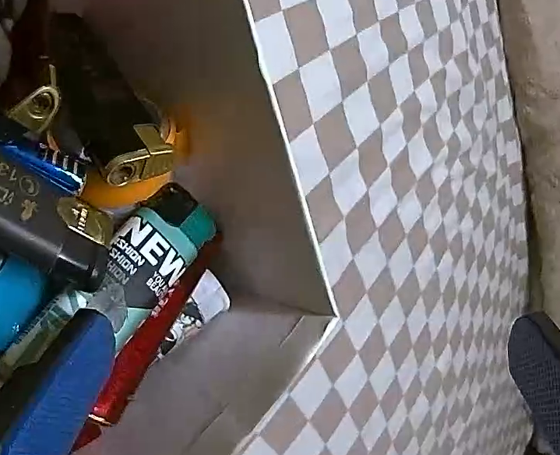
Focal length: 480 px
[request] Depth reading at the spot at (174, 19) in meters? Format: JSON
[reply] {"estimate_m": 0.125}
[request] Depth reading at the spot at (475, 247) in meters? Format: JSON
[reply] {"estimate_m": 0.599}
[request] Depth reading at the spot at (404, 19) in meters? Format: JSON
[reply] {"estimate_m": 0.398}
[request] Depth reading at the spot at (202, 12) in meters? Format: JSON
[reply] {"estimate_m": 0.120}
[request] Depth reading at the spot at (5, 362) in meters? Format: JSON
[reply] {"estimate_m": 0.113}
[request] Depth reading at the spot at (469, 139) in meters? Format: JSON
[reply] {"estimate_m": 0.552}
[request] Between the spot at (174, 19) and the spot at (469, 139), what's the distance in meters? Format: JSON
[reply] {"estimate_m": 0.504}
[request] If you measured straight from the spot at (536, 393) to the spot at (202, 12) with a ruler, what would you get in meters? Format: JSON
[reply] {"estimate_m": 0.127}
